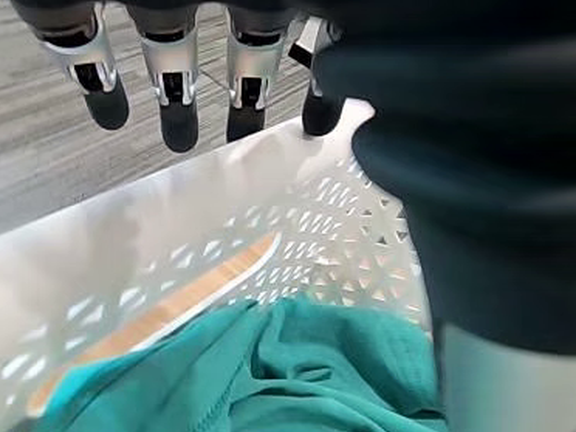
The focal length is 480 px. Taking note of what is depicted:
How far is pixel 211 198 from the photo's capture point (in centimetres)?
17.5

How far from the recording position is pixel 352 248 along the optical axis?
27.6 centimetres

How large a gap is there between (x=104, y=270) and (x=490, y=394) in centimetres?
11.5

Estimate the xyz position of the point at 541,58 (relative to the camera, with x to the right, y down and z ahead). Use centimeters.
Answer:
(2.2, -1.4, 4.7)

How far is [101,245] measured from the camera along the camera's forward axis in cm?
14.0

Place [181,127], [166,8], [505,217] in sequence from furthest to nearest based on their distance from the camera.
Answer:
1. [181,127]
2. [166,8]
3. [505,217]

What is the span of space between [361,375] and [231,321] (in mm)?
76

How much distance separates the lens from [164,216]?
15.9cm

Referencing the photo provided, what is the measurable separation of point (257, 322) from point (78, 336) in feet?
0.351

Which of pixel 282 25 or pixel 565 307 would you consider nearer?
pixel 565 307

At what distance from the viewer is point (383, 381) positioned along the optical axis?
24.9cm

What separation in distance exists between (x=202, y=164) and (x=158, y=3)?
8.9 cm

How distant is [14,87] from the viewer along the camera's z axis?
28.18 inches

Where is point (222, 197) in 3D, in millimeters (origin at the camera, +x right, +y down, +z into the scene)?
(-25, -7, 179)

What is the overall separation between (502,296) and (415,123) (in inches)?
0.88

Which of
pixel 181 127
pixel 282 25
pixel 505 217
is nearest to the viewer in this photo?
pixel 505 217

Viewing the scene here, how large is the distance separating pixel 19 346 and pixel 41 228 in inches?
1.49

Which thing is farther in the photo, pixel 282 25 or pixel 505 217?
pixel 282 25

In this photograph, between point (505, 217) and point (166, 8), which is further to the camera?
point (166, 8)

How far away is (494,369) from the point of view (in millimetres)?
66

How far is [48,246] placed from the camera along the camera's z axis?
0.124m

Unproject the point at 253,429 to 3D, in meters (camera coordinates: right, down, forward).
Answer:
(-0.016, 0.092, 0.210)

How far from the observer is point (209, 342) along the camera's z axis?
20.9cm
